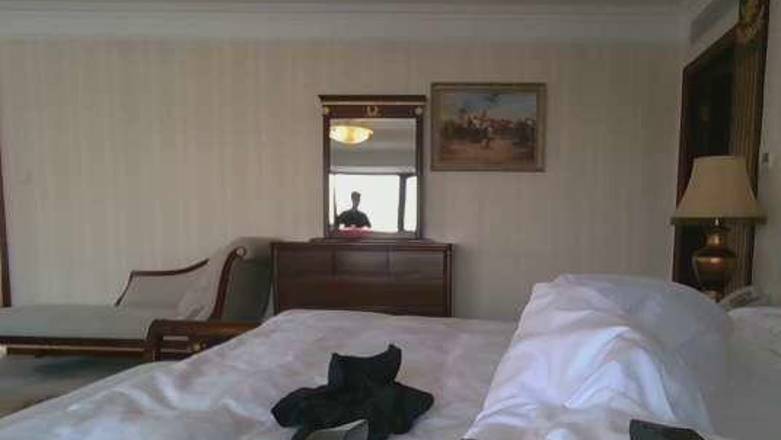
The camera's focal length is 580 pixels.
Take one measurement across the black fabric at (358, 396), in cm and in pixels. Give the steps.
True size: about 26.6 cm
Edge pixels: (272, 412), (413, 387)
Size in the image = sqrt((413 - 272)^2 + (412 - 387)^2) = 143 px
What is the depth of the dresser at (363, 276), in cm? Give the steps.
True size: about 113.0 cm
Edge pixels: (272, 275), (450, 278)
Size in the image = sqrt((450 - 272)^2 + (278 - 275)^2) = 178 px
Distance from the camera = focal length * true size / size in the image = 580 * 113.0 / 178 = 368.2 cm
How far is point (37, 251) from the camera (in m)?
4.122
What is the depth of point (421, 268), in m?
3.613
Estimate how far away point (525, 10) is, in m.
3.886
